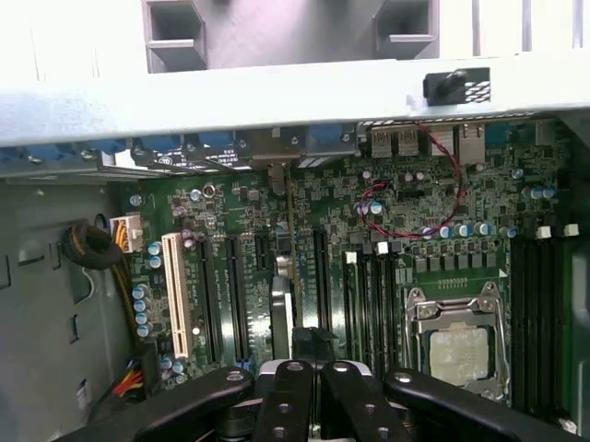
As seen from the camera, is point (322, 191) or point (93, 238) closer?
point (93, 238)

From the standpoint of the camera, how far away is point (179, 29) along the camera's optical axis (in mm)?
238

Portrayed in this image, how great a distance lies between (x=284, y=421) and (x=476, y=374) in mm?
243

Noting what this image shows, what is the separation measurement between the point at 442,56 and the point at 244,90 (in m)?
0.23

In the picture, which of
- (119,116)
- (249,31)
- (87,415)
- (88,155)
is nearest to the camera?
(119,116)

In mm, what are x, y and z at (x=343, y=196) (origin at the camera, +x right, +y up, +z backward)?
(35, 20, -256)

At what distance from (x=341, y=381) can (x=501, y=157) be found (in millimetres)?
227

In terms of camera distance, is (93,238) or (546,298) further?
(546,298)

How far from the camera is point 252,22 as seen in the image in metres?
0.26

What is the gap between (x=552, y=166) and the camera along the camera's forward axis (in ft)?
0.85

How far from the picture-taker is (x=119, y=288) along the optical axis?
25.0cm

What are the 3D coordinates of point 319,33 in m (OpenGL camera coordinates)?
(0.018, 0.139, -0.261)

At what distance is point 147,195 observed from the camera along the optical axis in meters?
0.25

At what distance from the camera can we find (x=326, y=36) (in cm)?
26.2

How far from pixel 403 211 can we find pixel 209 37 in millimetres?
186

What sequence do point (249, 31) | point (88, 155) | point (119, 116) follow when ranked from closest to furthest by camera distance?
point (119, 116), point (88, 155), point (249, 31)

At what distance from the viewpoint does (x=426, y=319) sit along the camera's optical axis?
0.26 meters

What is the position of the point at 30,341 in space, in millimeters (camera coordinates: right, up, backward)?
(-122, -54, -166)

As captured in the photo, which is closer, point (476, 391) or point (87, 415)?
point (87, 415)

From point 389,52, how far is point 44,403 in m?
0.28

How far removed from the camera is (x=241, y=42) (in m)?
0.26

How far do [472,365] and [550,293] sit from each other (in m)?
0.08

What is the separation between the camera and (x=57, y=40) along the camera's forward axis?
25.5cm
